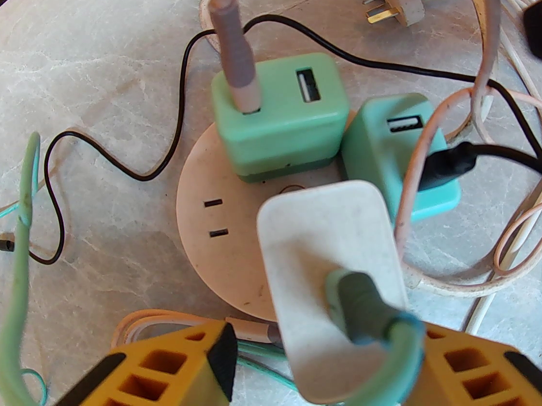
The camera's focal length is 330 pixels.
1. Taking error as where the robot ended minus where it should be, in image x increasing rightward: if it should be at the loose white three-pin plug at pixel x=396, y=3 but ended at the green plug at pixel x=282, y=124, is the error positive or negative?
Negative.
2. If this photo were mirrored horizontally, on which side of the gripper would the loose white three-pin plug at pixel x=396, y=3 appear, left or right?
Left.
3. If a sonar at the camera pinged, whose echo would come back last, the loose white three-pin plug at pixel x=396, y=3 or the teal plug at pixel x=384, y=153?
The loose white three-pin plug.
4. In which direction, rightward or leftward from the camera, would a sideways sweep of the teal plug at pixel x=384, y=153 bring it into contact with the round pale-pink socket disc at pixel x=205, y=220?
Leftward.
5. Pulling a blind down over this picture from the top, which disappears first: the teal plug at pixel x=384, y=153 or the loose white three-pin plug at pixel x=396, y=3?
The loose white three-pin plug.
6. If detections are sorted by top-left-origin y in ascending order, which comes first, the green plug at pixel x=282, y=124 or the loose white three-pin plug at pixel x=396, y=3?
The loose white three-pin plug.
